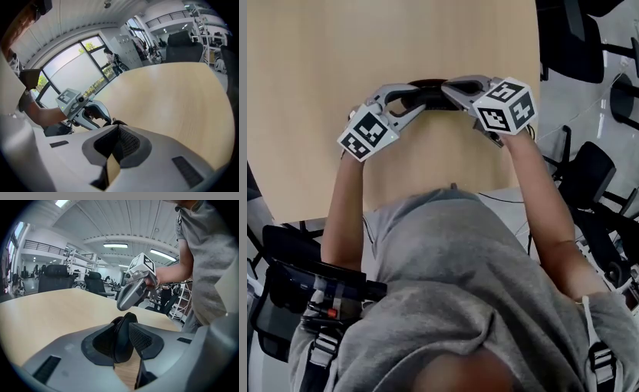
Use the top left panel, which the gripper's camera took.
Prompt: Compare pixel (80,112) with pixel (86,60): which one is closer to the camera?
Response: Pixel (80,112), by the look of it.

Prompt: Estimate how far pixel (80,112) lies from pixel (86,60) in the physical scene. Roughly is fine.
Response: About 2.4 m.

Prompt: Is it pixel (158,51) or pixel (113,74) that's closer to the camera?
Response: Pixel (158,51), it seems.

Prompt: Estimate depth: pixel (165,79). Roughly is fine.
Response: I'd say 0.3 m.

